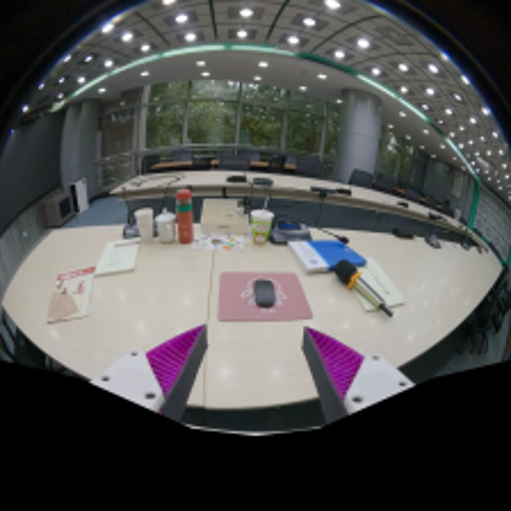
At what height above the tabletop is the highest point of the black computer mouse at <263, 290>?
0.8in

